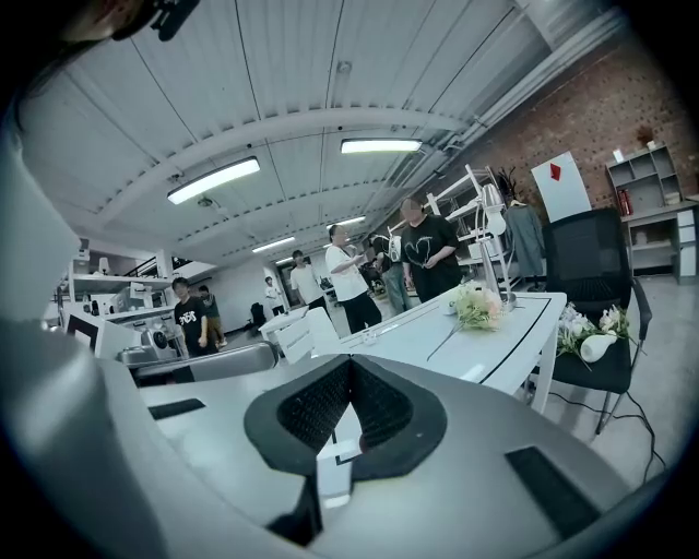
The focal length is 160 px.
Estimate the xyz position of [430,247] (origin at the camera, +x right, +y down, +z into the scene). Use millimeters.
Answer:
(698, -241, 1356)

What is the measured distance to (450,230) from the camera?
1.291 metres

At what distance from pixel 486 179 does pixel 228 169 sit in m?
3.557

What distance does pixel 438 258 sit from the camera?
131.6cm

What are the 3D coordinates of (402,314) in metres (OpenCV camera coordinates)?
(0.252, 0.198, 0.781)

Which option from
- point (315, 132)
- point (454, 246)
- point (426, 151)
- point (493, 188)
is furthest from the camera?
point (426, 151)

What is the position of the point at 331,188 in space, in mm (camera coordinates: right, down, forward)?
(-418, -1842, 3269)

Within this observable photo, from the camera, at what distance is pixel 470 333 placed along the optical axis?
0.397 meters

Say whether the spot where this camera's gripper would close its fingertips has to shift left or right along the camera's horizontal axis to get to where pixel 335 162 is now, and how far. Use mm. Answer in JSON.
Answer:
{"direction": "left", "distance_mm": 249}

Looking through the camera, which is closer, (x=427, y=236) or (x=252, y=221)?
(x=427, y=236)

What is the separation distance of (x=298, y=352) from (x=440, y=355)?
3.021ft

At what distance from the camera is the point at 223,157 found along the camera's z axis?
1457mm

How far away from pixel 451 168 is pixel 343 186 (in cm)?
224.8

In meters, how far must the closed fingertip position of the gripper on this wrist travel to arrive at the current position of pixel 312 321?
0.342

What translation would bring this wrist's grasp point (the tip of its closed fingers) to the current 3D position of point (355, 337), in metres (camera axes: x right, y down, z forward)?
(0.026, 0.220, 0.580)

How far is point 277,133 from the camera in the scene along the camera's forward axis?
136.8 centimetres

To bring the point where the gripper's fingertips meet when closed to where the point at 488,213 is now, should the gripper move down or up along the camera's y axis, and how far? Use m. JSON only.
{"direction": "up", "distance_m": 0.215}

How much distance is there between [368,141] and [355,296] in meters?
1.847

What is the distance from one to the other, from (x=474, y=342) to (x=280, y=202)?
12.018ft

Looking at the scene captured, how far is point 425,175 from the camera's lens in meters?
3.130

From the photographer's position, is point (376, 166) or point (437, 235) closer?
point (437, 235)

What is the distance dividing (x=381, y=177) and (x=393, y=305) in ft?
9.235

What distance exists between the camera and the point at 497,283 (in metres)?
0.462

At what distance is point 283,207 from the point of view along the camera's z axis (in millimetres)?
3305

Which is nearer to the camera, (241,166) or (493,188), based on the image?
(493,188)

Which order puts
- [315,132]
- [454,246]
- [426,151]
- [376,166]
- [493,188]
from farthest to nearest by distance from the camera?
[376,166] > [426,151] > [315,132] > [454,246] > [493,188]

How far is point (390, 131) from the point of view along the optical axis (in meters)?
1.980
